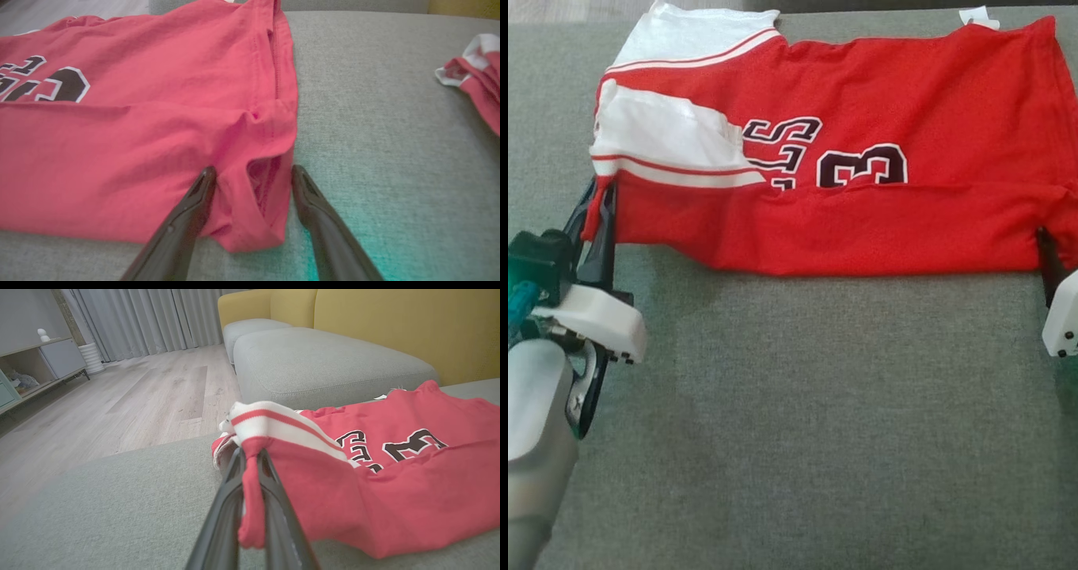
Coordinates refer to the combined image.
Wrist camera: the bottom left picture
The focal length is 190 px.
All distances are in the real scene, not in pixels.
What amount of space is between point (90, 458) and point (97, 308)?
3078 mm

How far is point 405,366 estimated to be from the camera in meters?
0.541

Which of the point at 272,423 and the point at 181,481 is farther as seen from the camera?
the point at 181,481

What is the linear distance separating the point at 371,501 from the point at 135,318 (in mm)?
3797

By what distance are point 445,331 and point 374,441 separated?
64.3cm

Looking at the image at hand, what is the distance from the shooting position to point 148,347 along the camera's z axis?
3.108 m

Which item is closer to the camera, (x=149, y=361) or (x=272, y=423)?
(x=272, y=423)

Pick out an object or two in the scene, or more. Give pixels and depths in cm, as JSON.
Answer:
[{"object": "low cabinet", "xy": [38, 363], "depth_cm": 168.4}]

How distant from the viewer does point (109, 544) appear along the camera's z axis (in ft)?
0.557

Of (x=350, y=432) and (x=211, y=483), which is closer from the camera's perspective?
(x=211, y=483)

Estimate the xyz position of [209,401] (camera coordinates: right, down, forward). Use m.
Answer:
(-0.280, -0.252, 1.328)

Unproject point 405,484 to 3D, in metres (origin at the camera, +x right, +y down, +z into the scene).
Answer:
(0.136, 0.042, 0.162)

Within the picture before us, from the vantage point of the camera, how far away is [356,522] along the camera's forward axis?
11.0 centimetres

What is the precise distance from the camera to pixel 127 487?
0.234m

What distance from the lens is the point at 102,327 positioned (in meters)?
2.837

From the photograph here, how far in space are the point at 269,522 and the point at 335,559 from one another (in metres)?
0.106

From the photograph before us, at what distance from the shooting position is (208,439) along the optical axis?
31.1 centimetres

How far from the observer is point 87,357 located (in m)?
2.360
